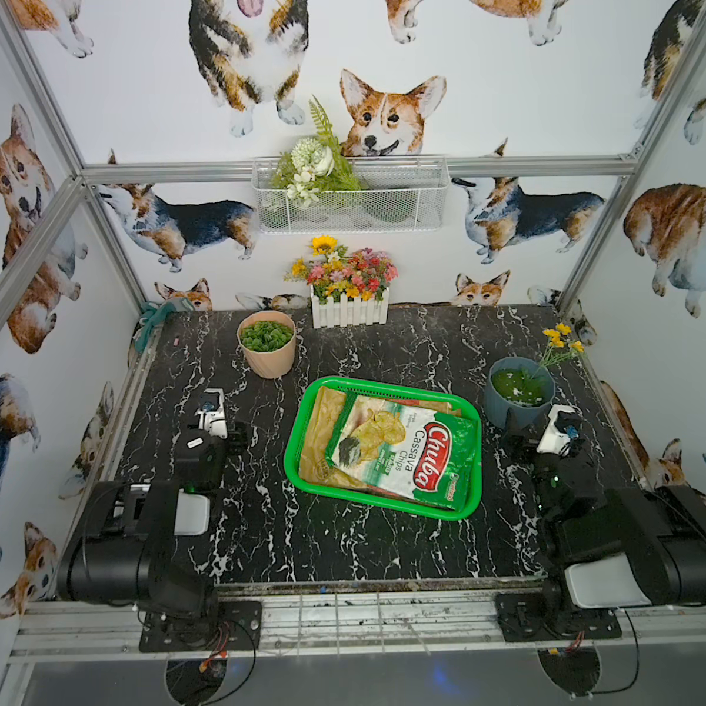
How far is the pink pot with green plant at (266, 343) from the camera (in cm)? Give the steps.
Actual size: about 16.3 cm
Endpoints: (266, 310), (266, 376)
Size in the image = 376 - 310 = 66 px
Focal length: about 440 px
Depth = focal length * actual size / size in the image = 440 * 16.3 / 66 = 108.7 cm
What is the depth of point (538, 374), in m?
0.956
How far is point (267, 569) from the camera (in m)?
0.816
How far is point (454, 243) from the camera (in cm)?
112.8
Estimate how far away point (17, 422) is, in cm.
75.6
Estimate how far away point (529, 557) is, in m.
0.826
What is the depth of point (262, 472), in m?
0.936
